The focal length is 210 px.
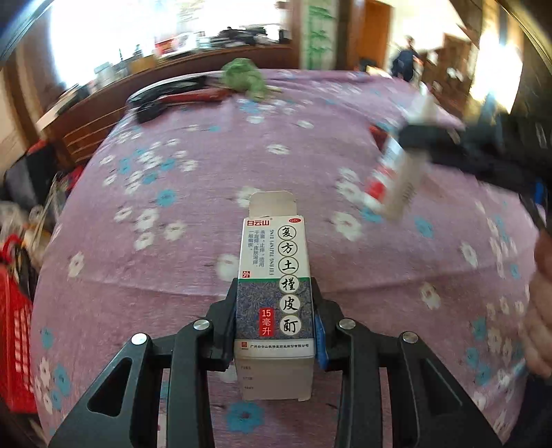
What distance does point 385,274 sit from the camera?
0.13 meters

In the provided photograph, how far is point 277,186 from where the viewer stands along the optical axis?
18.8cm

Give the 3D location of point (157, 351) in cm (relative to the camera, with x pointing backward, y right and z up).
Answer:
(-6.4, -4.6, -4.8)

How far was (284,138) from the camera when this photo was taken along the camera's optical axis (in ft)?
0.80

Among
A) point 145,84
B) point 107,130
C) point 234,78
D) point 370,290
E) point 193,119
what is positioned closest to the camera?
point 370,290

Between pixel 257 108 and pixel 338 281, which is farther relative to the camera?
pixel 257 108

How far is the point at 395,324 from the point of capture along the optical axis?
0.366 ft

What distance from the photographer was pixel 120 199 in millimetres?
184

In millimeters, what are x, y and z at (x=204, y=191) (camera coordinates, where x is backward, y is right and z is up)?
(-187, -65, 35)

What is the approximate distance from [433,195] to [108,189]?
378mm

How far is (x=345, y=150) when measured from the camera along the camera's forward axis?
0.749ft

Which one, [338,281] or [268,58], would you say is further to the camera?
[268,58]

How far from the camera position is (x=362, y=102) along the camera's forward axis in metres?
0.35

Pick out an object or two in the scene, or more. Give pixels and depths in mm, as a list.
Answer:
- medicine box (276, 286): 95 mm

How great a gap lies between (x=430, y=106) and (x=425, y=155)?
3.8 centimetres

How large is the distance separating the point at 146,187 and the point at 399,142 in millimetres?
230

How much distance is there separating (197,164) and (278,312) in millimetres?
187

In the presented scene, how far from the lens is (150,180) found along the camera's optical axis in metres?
0.20
